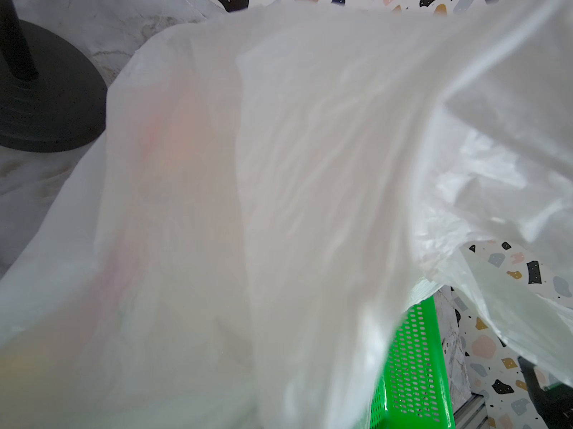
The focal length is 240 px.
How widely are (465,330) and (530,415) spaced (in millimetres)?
193

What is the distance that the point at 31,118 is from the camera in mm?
233

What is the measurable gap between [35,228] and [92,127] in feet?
0.331

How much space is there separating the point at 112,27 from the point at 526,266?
0.901 m

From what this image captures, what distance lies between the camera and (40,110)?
0.779ft

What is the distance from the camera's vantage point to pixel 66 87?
0.827ft

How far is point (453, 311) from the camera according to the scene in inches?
23.98

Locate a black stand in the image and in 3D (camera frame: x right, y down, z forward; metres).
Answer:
(28,93), at (-0.223, -0.099, 0.235)

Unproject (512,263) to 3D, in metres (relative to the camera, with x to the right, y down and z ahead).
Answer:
(0.589, 0.118, 0.577)

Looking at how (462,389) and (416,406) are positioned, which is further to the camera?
(462,389)

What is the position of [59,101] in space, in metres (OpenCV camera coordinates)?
(-0.208, -0.097, 0.246)

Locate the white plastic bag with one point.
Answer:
(263, 186)

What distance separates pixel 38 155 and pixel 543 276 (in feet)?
2.989

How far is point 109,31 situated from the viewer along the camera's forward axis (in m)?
0.304

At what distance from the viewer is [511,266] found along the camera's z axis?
1.890ft

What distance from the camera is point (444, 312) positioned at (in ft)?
1.893

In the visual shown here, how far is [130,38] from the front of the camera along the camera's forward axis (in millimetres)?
315
